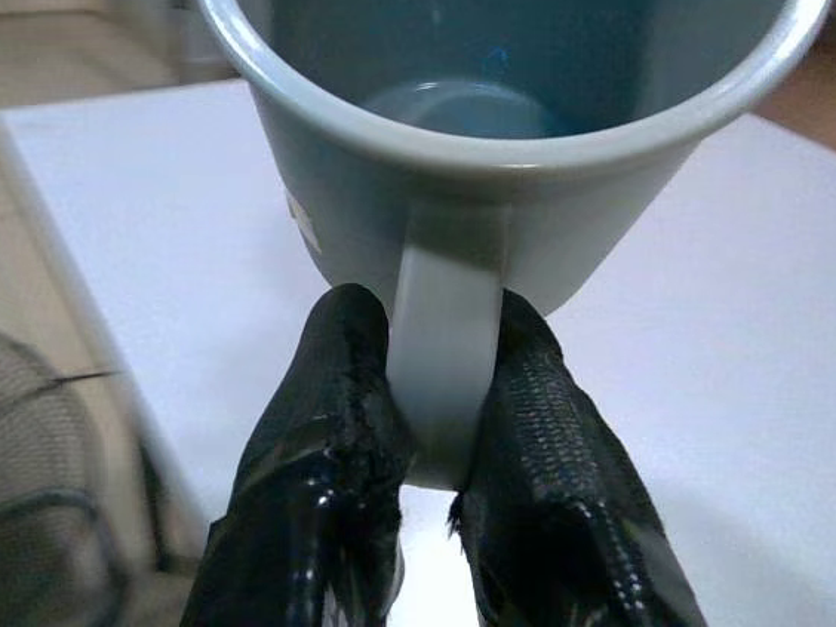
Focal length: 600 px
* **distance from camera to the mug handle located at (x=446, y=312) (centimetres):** 7
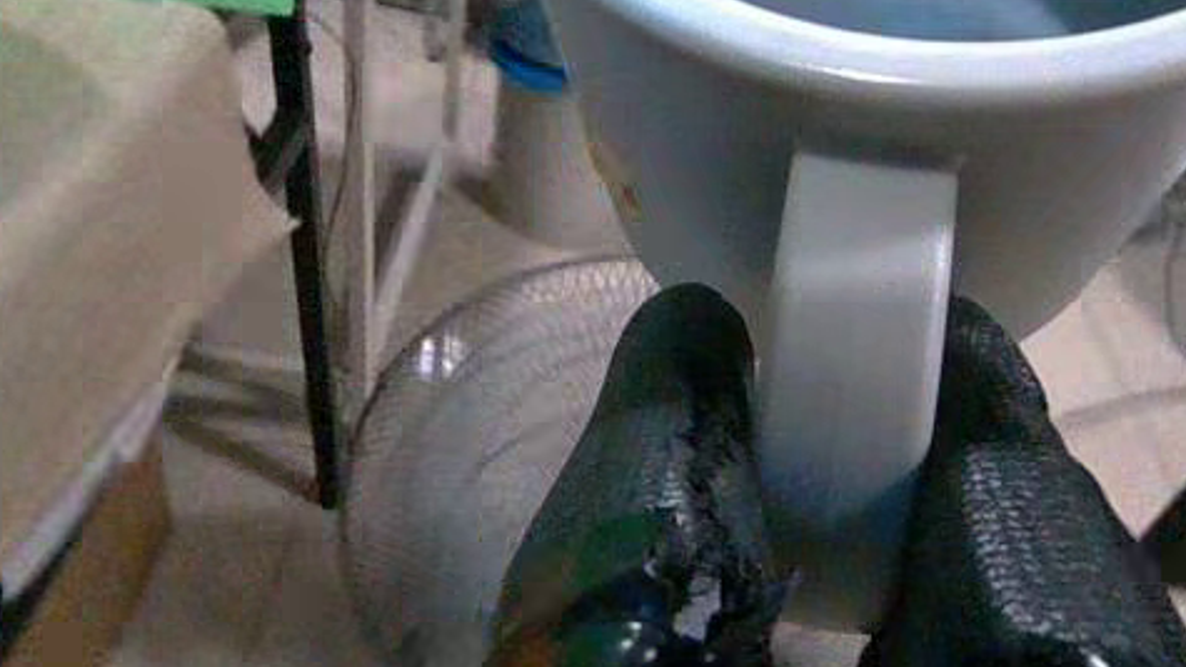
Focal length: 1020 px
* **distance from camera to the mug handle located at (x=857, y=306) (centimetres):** 7
